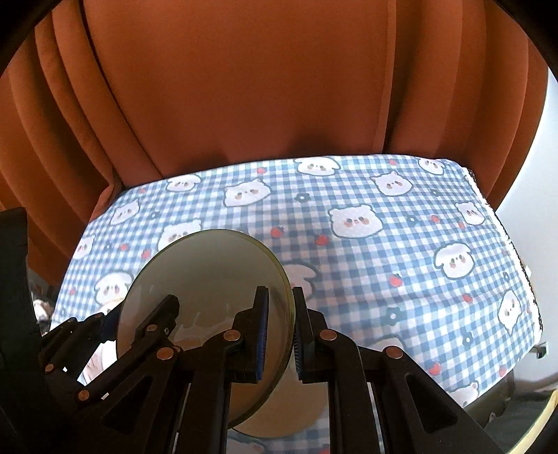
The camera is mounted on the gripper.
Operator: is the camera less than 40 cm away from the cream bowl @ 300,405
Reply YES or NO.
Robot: YES
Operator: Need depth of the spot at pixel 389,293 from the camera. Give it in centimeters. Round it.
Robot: 29
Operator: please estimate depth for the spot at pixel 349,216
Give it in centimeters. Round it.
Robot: 38
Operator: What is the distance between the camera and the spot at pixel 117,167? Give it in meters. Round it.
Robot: 0.43
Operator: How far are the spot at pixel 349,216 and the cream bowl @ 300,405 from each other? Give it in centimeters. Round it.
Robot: 32
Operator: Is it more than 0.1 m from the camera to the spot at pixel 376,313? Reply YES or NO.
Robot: YES
